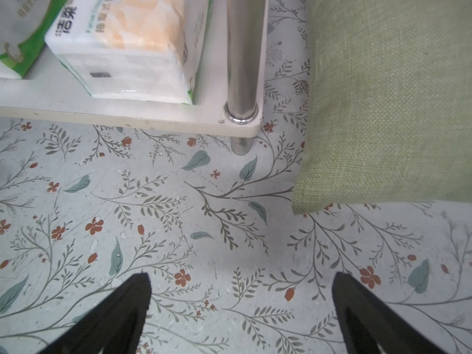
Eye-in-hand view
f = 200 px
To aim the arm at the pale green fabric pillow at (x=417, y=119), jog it 0.114 meters to the right and 0.060 meters up.
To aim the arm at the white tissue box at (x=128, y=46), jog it 0.075 meters to the left and 0.100 meters up.
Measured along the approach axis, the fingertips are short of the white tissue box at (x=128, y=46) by 0.087 meters.
